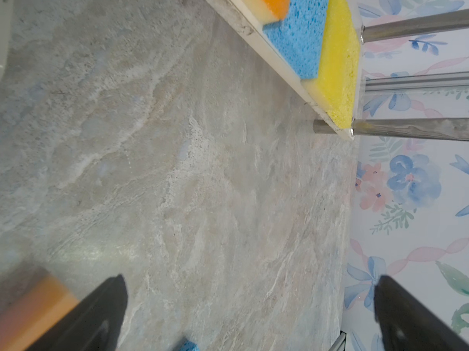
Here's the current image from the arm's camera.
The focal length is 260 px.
- the blue sponge at [295, 34] horizontal offset from tool tip: Right: 39 millimeters
- the yellow sponge at [330, 88] horizontal offset from tool tip: Right: 89 millimeters
- the yellow sponge at [330, 88] vertical alignment error from the gripper's centerline, hand camera: Up: 13 millimeters
- Up/down to aim the fingers at the blue sponge at [295, 34] (camera frame): Up
- axial distance tip to the blue sponge at [295, 34]: 154 millimeters
